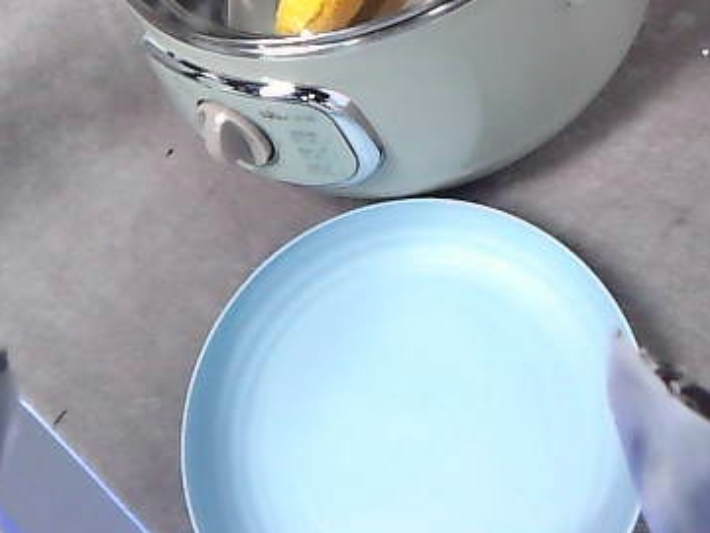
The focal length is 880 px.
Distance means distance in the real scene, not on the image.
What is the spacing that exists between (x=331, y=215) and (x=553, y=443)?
161mm

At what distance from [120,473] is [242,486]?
0.071 metres

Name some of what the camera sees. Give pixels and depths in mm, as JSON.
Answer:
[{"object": "steamer", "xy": [459, 67], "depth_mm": 345}, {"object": "plate", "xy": [412, 421], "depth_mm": 396}]

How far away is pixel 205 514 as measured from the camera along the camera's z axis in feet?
1.284

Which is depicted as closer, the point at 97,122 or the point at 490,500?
the point at 490,500

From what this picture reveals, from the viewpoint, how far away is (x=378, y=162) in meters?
0.384

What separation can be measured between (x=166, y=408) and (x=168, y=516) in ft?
0.170

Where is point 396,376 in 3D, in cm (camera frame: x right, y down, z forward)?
(1.9, 5.0, 40.7)

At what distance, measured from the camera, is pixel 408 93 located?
351 mm

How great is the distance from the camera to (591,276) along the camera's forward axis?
1.241ft

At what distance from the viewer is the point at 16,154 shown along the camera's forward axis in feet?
1.804

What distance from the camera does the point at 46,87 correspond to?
56.7cm

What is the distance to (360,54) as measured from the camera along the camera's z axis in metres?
0.331

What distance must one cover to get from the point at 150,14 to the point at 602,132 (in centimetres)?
22.0

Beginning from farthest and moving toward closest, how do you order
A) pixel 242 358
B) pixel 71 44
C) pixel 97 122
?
pixel 71 44 > pixel 97 122 > pixel 242 358

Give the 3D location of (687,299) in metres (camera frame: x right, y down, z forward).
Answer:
(0.141, 0.014, 0.387)

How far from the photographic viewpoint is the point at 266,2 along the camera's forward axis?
462 millimetres

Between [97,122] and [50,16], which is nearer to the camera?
[97,122]
